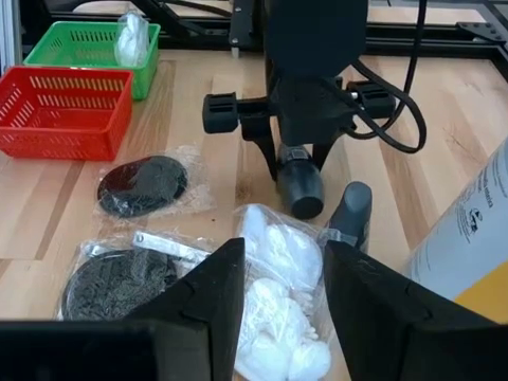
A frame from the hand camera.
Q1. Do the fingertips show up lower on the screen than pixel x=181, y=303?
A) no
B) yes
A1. A) no

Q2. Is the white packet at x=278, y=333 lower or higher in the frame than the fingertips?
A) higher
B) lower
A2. B) lower

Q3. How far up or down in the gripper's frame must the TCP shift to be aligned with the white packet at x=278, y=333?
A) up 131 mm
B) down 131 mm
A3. B) down 131 mm

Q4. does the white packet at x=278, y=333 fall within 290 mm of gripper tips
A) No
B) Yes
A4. B) Yes

